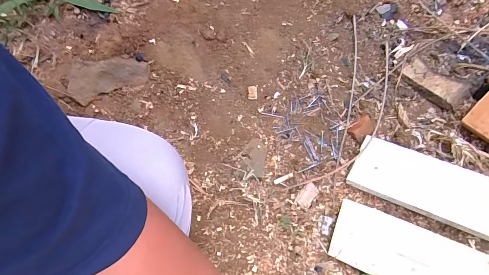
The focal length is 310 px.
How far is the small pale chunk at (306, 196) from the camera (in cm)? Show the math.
Edges: (314, 184), (299, 206)
Actual size ≈ 4.1 cm
Size in the image = sqrt((314 - 299)^2 + (206 - 184)^2) = 27 px
Distance from the camera = focal length * actual size / size in the image = 310 * 4.1 / 27 = 47.1 cm
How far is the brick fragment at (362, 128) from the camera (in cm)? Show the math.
Edges: (352, 137), (371, 119)
Actual size ≈ 4.6 cm
Size in the image = sqrt((371 - 352)^2 + (137 - 119)^2) = 26 px
Distance from the camera = focal length * actual size / size in the image = 310 * 4.6 / 26 = 54.8 cm
